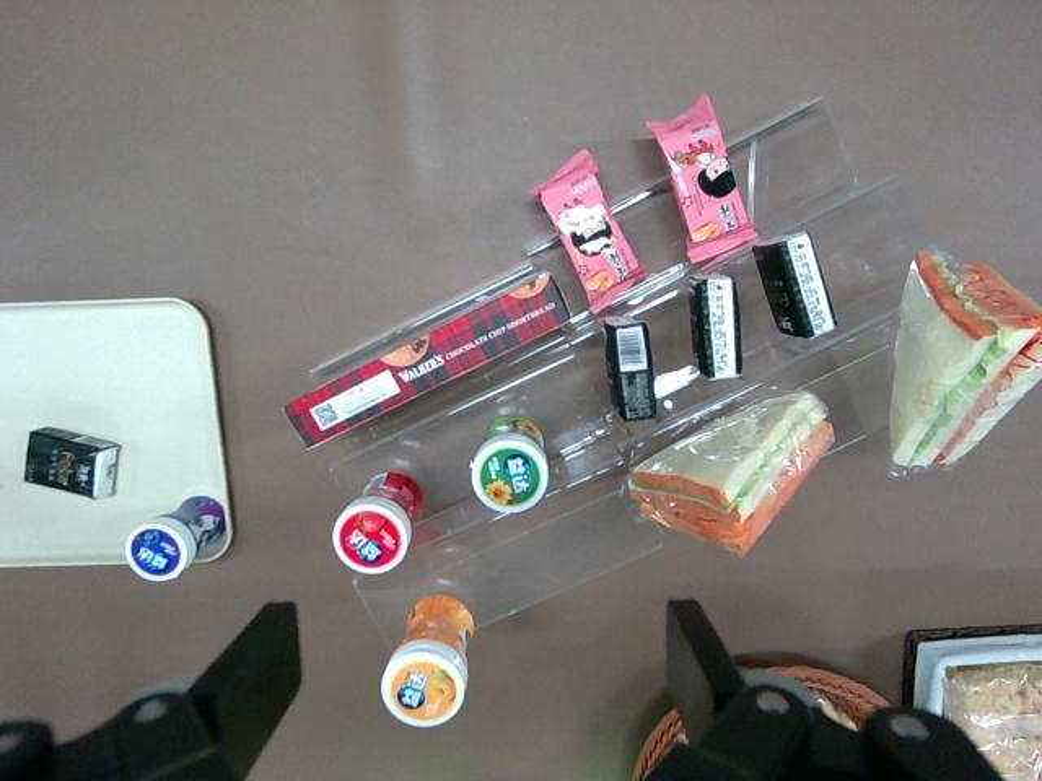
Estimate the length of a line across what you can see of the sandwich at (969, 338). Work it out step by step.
Actual size ≈ 13.2 cm
Opposite edges: (960, 457), (976, 264)
Size in pixels = √((976 − 960)² + (457 − 264)²) = 194 px
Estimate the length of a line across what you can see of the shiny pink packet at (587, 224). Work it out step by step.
Actual size ≈ 11.6 cm
Opposite edges: (559, 169), (622, 292)
Size in pixels = √((622 − 559)² + (292 − 169)²) = 138 px
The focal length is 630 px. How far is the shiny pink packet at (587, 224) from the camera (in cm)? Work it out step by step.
Depth = focal length × actual size / size in pixels = 630 × 11.6 / 138 = 53.0 cm
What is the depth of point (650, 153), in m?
0.568
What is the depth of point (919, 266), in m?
0.422
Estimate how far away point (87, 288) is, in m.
0.596
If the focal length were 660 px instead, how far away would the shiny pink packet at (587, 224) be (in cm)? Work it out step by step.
Depth = focal length × actual size / size in pixels = 660 × 11.6 / 138 = 55.5 cm
